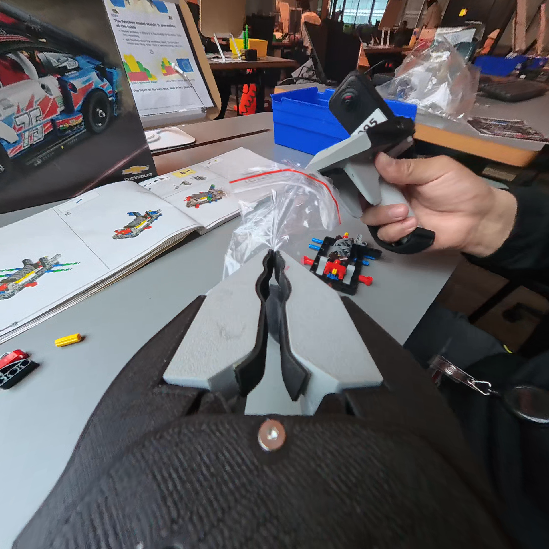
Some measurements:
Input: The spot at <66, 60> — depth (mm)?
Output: 286 mm or so.
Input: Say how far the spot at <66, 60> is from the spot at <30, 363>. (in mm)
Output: roughly 358 mm
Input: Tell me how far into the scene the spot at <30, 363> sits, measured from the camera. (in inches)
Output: About 7.3 in.
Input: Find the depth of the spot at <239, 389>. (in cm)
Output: I'd estimate 7.2 cm.
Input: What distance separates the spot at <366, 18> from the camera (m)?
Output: I'd estimate 4.849 m.
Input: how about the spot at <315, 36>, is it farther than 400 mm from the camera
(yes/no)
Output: Yes
